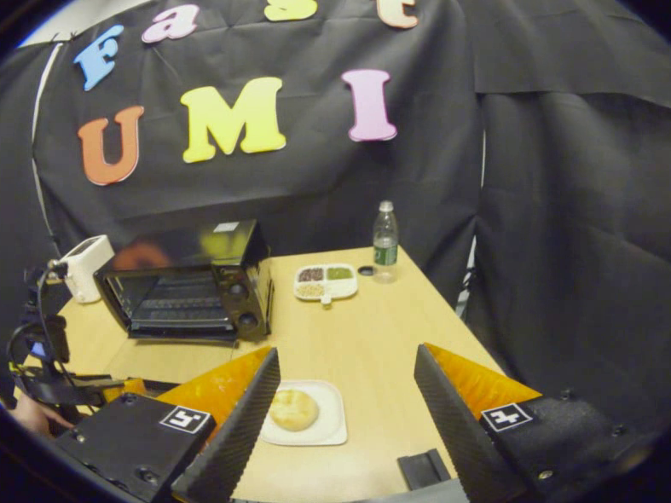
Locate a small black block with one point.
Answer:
(425,467)

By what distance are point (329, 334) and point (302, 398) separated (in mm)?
195

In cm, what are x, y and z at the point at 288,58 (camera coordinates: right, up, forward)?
(-17.0, 75.2, 71.1)

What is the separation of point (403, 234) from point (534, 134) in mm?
652

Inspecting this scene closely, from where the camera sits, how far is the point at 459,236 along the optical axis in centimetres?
108.1

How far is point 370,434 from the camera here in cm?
30.7

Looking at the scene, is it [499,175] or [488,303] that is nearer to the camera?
[499,175]

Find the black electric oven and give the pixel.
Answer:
(188,281)

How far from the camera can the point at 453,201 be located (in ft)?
3.260

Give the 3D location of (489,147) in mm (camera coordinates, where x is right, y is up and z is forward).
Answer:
(592, 450, 864)

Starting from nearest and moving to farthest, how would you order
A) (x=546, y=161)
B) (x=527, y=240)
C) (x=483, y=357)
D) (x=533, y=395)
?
(x=533, y=395)
(x=483, y=357)
(x=546, y=161)
(x=527, y=240)

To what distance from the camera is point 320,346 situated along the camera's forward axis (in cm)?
49.3

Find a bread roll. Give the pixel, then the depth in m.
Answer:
[294, 409], 0.315 m

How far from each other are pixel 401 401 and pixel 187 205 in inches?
35.36

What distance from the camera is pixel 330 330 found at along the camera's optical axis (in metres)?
0.535

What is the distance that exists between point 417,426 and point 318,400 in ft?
0.523

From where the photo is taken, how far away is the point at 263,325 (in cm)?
49.9

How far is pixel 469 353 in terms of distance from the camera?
1.400 ft

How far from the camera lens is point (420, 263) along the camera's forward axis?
3.568 feet

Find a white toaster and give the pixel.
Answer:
[85,256]

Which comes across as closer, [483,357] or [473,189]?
[483,357]

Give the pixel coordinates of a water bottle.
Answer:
(384, 254)

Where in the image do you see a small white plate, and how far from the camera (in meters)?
(329, 426), 0.322 meters
